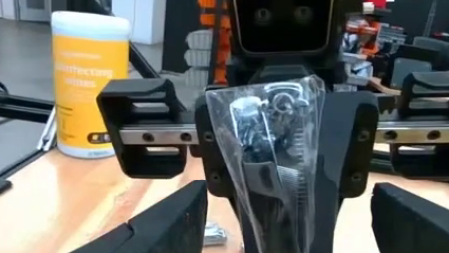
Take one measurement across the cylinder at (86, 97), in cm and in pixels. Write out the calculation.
True span: about 21.2 cm
Opposite edges: (84, 157), (91, 14)
Apparent span = sqrt((91 - 84)^2 + (157 - 14)^2) = 143 px
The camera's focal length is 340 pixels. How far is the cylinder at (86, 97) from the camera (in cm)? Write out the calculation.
Depth = focal length * true span / apparent span = 340 * 21.2 / 143 = 50.4 cm
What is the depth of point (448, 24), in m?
4.65
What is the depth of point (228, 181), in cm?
17.3
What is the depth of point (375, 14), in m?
2.05
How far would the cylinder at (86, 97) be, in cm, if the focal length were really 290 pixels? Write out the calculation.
Depth = focal length * true span / apparent span = 290 * 21.2 / 143 = 43.0 cm
